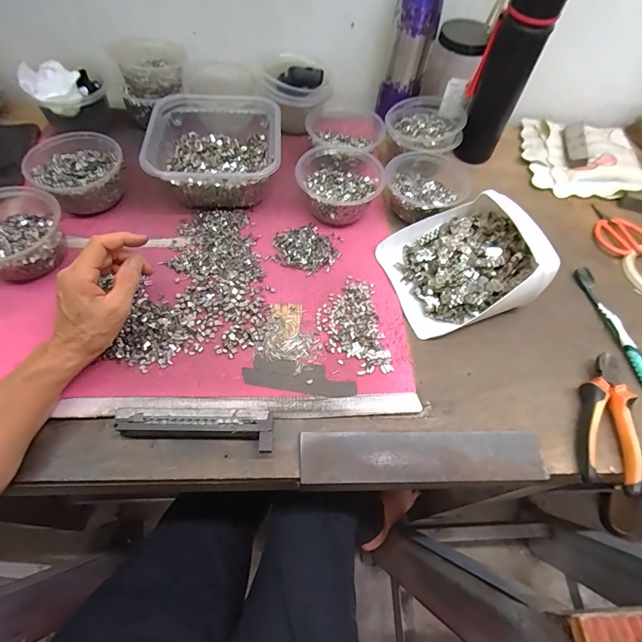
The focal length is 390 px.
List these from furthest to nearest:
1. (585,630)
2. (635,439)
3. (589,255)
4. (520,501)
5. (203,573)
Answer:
(520,501), (589,255), (203,573), (635,439), (585,630)

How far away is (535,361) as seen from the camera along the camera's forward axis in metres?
0.46

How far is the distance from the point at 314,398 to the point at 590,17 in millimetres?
715

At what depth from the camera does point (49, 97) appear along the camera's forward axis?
0.56m

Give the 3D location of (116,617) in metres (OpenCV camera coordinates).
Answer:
(-0.232, 0.338, 0.442)

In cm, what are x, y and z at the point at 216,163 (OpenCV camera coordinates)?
(-15.4, -23.3, 57.2)

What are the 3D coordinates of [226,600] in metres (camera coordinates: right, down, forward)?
(-0.118, 0.349, 0.484)

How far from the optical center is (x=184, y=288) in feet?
1.53

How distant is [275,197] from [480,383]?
0.36 m

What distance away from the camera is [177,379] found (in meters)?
0.41

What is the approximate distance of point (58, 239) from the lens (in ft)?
1.50

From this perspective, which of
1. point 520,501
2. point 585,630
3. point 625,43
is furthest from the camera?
point 520,501

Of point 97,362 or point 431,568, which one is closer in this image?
point 97,362

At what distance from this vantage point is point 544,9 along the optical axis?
48.5 cm

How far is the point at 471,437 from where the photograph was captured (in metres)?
0.40

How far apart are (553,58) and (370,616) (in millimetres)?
1175

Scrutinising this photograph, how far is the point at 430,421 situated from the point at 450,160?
1.436 feet

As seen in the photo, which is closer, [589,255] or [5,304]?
[5,304]

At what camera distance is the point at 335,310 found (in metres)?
0.47

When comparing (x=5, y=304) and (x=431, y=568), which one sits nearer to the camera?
(x=5, y=304)

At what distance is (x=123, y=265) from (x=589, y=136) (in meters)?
0.76

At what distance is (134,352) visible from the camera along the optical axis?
0.42m

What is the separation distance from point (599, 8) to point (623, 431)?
0.62 meters
